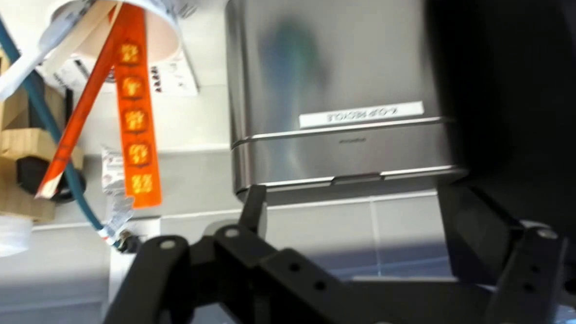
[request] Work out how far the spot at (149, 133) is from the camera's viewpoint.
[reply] 283 millimetres.
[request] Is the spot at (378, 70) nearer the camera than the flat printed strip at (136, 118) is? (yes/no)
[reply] No.
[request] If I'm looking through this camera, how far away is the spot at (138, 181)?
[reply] 280 millimetres.
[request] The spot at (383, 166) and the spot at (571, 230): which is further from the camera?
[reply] The spot at (383, 166).
